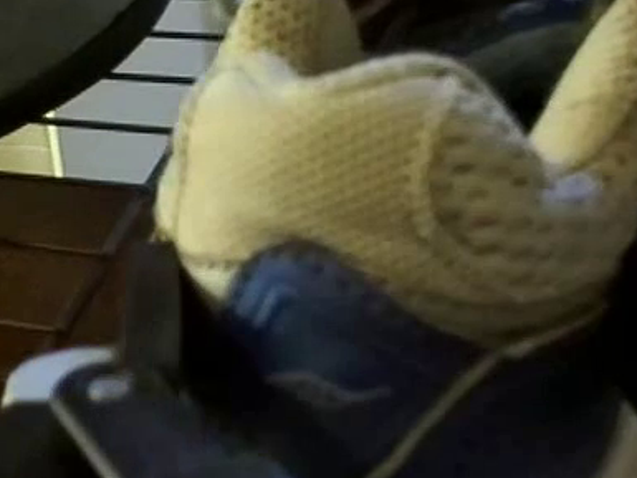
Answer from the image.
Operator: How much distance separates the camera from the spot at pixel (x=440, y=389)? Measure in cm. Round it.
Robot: 15cm.
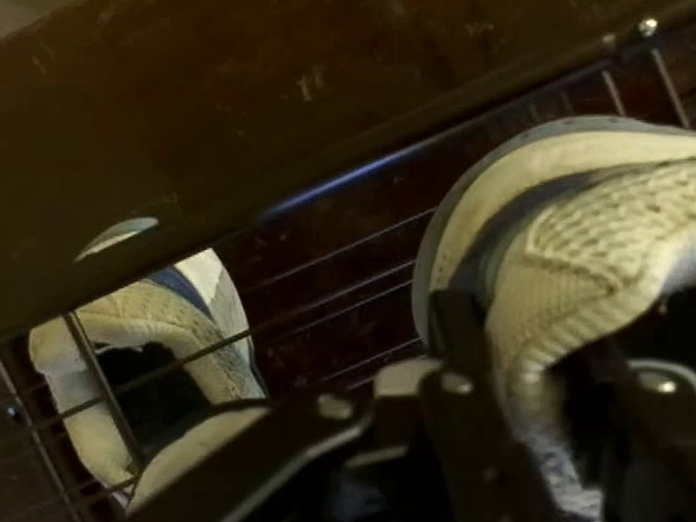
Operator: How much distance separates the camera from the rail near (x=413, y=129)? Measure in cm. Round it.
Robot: 26cm.
